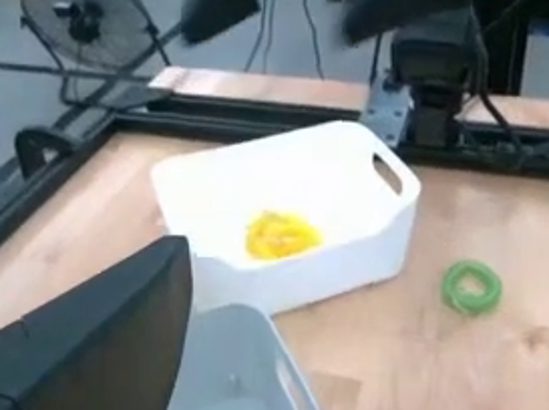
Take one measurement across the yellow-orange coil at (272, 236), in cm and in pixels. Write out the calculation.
Real size ≈ 6.6 cm
Opposite edges: (246, 236), (320, 236)
Size in the image = 320 - 246 = 74 px
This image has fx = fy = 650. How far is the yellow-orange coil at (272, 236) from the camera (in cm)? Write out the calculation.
Depth = focal length * real size / size in the image = 650 * 6.6 / 74 = 58.0 cm
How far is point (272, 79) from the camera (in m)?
0.883
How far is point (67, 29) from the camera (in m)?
2.633
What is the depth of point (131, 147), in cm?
73.3
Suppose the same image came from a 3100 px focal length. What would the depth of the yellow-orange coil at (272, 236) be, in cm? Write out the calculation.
Depth = focal length * real size / size in the image = 3100 * 6.6 / 74 = 276.5 cm
